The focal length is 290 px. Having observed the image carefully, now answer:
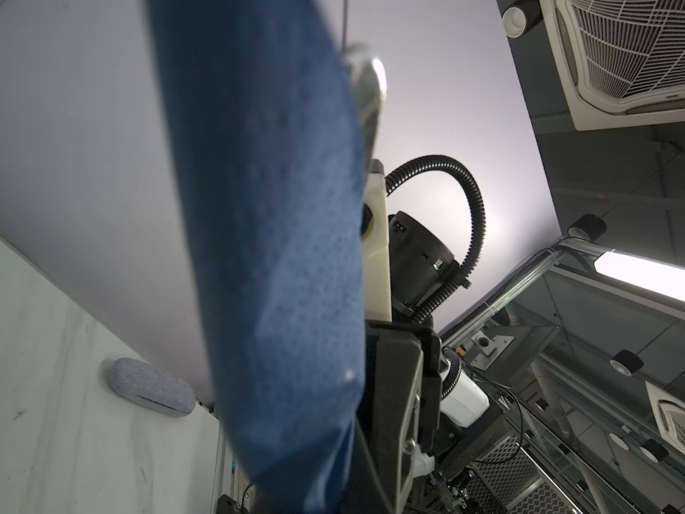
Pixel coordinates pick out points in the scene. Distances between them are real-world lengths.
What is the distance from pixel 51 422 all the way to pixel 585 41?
233.4cm

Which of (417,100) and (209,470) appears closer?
(209,470)

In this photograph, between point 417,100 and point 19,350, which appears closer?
point 19,350

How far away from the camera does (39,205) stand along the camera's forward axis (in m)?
0.457

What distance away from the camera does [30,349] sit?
13.82 inches

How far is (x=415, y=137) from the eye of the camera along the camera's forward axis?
61.6 cm

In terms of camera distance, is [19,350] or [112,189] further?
[112,189]

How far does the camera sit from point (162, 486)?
40.0cm

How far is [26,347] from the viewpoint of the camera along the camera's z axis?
0.349m

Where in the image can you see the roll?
(275, 267)

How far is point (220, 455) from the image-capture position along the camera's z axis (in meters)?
0.541

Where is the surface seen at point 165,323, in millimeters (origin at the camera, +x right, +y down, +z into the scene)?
(-369, 128, 577)

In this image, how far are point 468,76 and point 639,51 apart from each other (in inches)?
56.65

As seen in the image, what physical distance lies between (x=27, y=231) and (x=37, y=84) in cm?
22.5

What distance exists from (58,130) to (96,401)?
0.405 m

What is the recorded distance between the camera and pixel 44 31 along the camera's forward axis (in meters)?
0.401

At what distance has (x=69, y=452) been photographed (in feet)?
1.064

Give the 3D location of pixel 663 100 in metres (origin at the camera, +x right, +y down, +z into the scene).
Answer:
(1.490, -0.685, 1.443)
